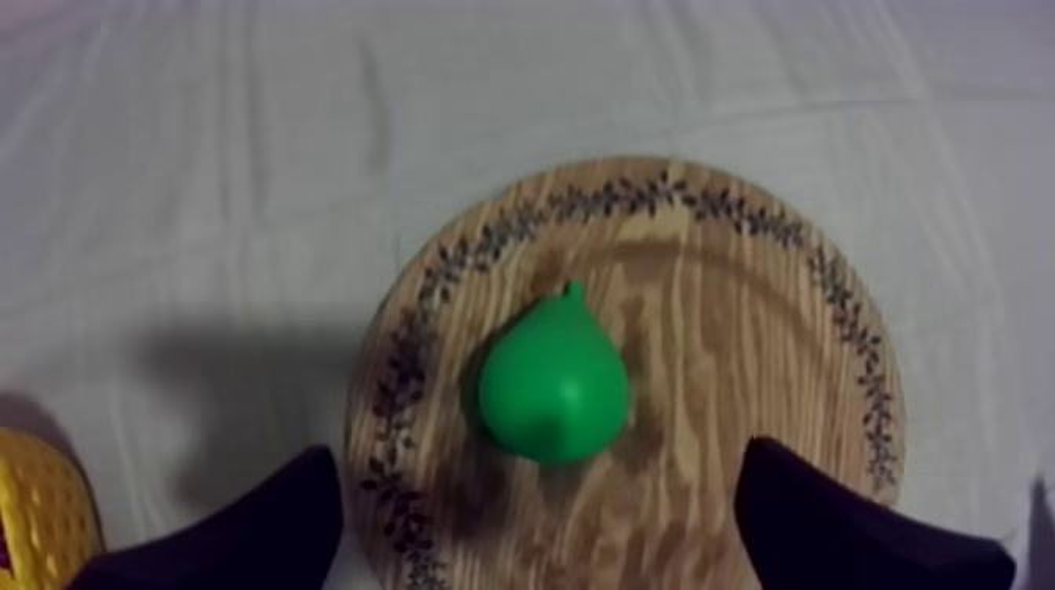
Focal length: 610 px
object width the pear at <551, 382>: 7.6 centimetres
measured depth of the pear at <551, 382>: 29.0 centimetres
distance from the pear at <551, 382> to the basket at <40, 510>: 25.8 centimetres
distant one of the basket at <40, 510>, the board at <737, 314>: The board
